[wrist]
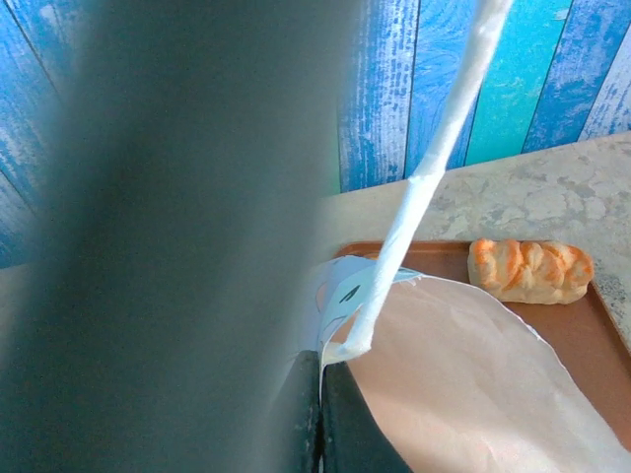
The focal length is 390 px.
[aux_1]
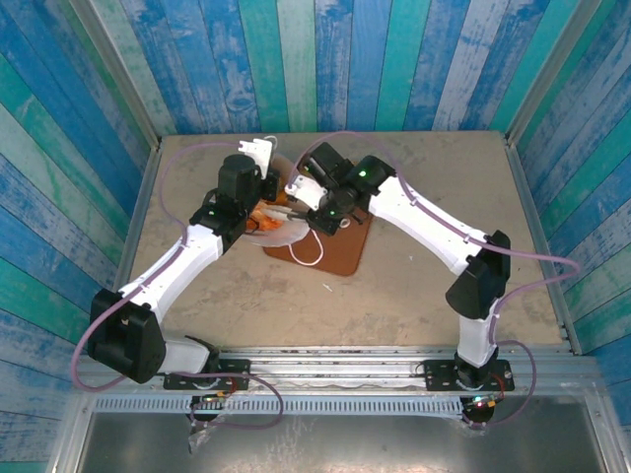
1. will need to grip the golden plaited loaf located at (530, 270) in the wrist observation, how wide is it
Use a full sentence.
From the image, the width of the golden plaited loaf located at (530, 270) in the wrist observation is estimated at 60mm.
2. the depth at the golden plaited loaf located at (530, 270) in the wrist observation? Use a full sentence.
The golden plaited loaf located at (530, 270) in the wrist observation lies at roughly 366mm from the camera.
